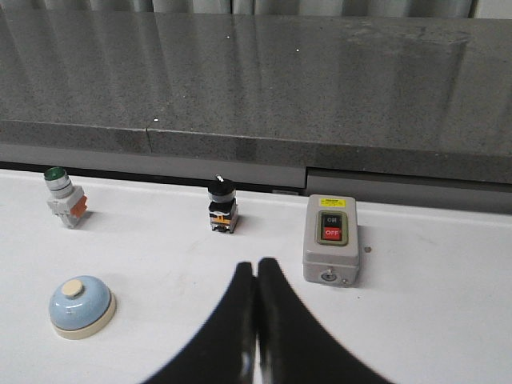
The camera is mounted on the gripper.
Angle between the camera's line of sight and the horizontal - 38 deg
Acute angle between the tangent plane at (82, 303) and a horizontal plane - 32 deg
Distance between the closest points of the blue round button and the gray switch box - 20.5cm
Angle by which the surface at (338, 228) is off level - 1 deg
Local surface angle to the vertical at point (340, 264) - 2 deg
